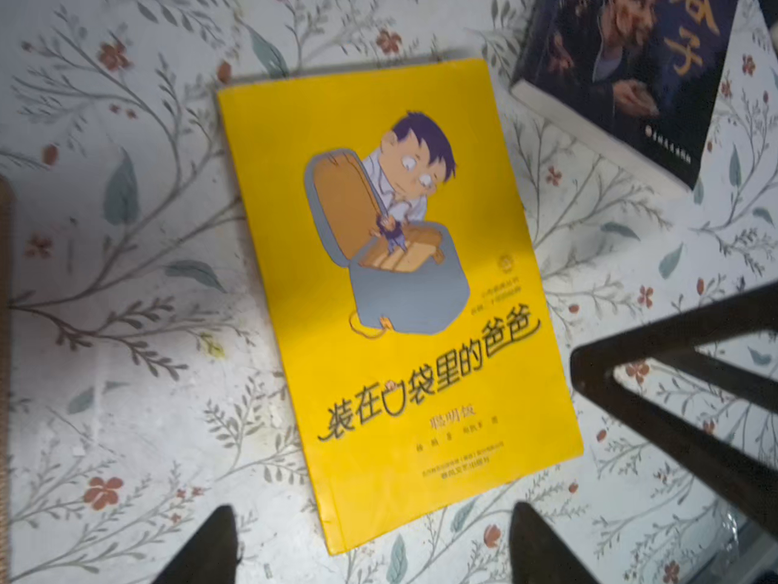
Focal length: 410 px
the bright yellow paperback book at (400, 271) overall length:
8.4 in.
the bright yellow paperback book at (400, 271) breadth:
5.8 in.
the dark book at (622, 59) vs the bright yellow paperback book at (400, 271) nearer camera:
The bright yellow paperback book.
